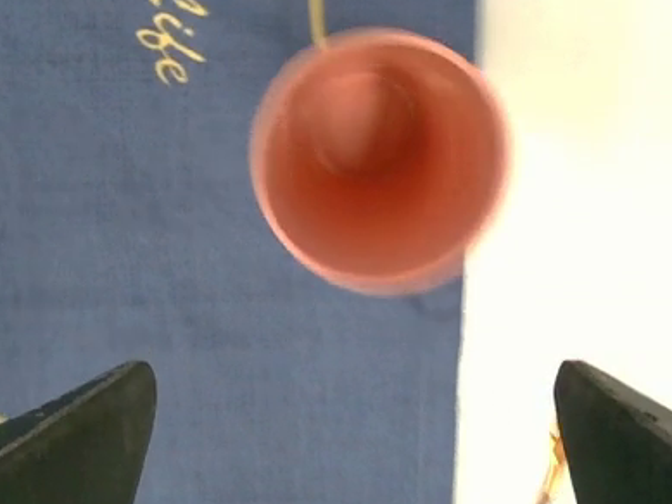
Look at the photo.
Relative to my fingertips, how far to the side is the dark blue cloth placemat @ (37, 211)?
(A) left: 169 millimetres
(B) right: 169 millimetres
A
how much to nudge the hand left or right for the cup @ (379, 140)
Report lengths in millimetres.
right: 9 millimetres
remaining fingertip advance to the dark blue cloth placemat @ (37, 211)?
(A) 84 millimetres
(B) 172 millimetres
(C) 41 millimetres
B
What distance is the cup @ (379, 140) from the camera at?
(A) 193 millimetres
(B) 621 millimetres
(C) 346 millimetres
C
